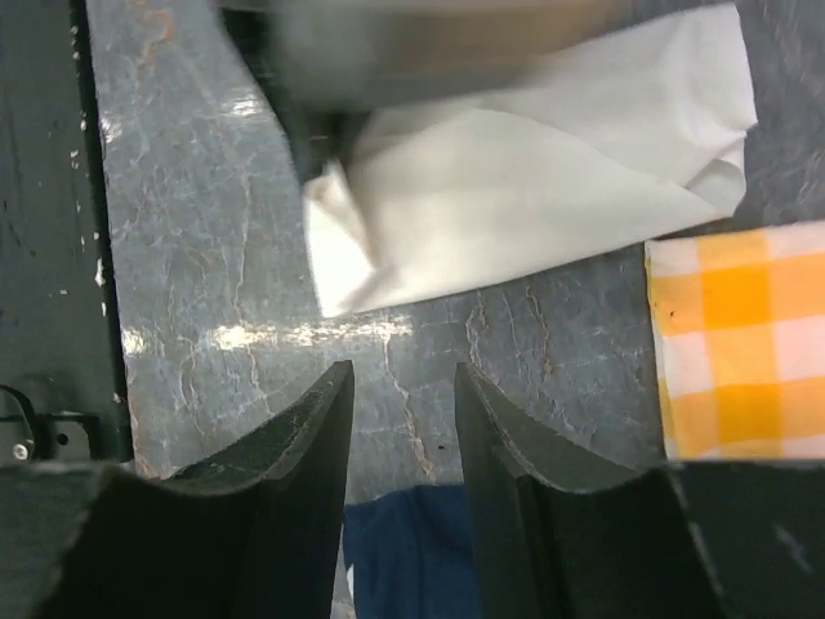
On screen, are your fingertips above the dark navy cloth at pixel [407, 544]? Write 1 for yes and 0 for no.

1

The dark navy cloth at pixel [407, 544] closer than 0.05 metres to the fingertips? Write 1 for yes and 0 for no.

0

